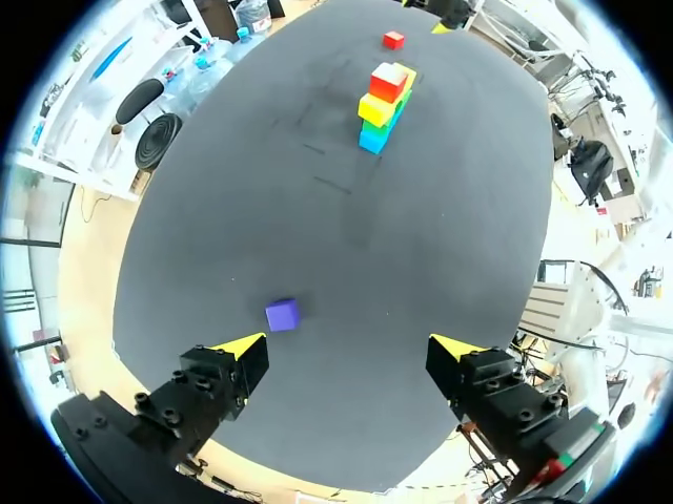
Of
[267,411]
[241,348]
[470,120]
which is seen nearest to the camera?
[241,348]

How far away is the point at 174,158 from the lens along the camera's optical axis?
261 mm

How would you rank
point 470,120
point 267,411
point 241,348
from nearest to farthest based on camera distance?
point 241,348 < point 267,411 < point 470,120

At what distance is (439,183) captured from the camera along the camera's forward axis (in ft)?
0.914

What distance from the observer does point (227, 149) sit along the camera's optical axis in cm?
26.7

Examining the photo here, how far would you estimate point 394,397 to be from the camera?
0.268 metres

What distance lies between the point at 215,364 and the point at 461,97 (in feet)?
1.567

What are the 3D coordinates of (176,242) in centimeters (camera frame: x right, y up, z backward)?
(-25.4, 2.2, -25.8)

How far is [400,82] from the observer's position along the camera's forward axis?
159mm

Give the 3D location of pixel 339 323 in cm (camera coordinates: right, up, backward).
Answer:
(-0.9, -8.4, -26.8)

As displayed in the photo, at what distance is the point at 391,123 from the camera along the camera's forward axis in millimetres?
250

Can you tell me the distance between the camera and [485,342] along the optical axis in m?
0.275

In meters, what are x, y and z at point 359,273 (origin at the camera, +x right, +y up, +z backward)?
(0.015, -0.021, -0.271)

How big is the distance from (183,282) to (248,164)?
0.195 meters

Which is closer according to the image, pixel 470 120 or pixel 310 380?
pixel 310 380

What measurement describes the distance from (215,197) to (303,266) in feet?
0.532

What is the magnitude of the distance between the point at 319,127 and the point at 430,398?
1.420ft

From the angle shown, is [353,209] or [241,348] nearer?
[241,348]

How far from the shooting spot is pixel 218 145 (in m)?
0.266

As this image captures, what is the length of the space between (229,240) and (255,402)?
23.9cm

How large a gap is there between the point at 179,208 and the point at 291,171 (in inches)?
7.33

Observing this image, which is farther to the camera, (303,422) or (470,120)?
(470,120)

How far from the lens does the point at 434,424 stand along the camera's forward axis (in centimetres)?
26.8
